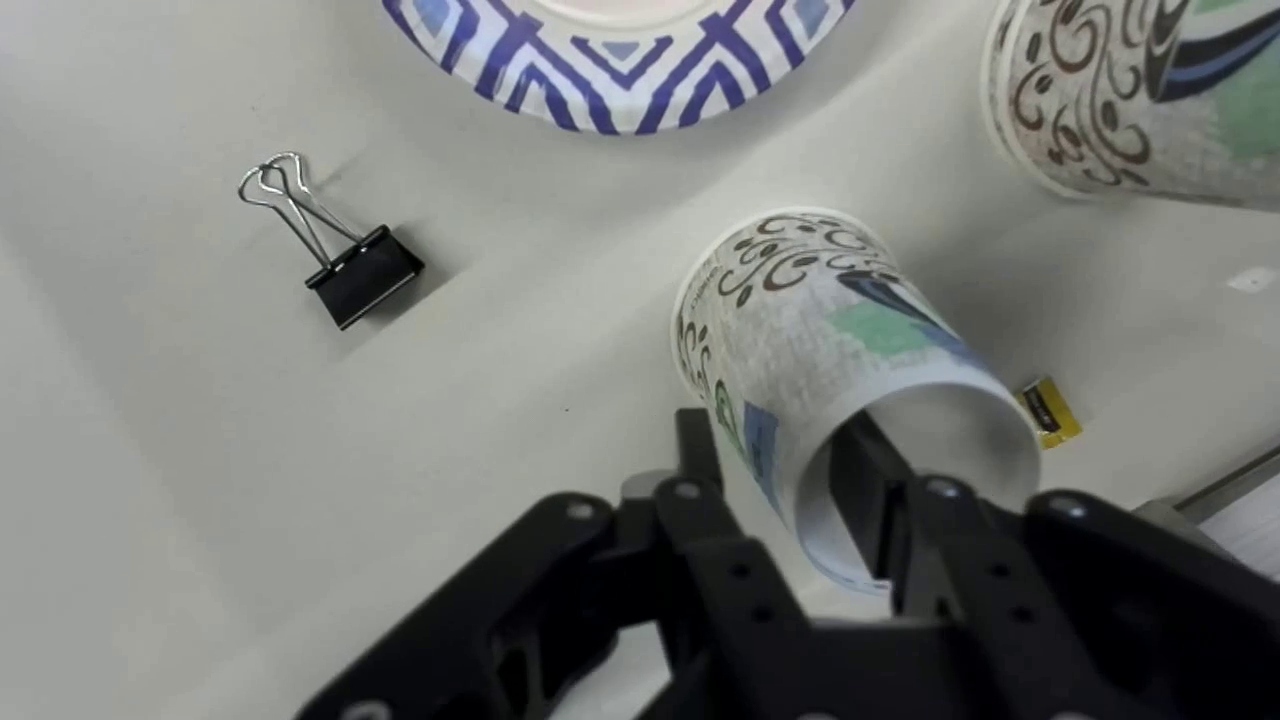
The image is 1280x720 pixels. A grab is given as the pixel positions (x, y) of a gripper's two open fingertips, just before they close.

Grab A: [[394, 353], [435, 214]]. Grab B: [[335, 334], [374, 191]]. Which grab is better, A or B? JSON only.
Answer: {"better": "B", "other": "slips"}

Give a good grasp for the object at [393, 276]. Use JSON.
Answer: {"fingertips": [[278, 286], [407, 193]]}

